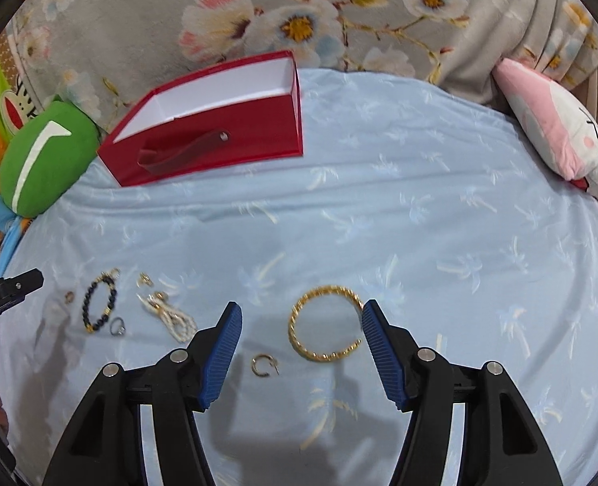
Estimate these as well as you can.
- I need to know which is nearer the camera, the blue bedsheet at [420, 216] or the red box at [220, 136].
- the blue bedsheet
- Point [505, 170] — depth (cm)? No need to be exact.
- around 28 cm
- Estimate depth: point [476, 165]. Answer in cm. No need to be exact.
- around 29 cm
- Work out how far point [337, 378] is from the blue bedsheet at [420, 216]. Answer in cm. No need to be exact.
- around 18 cm
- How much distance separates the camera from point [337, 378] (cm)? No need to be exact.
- around 15 cm
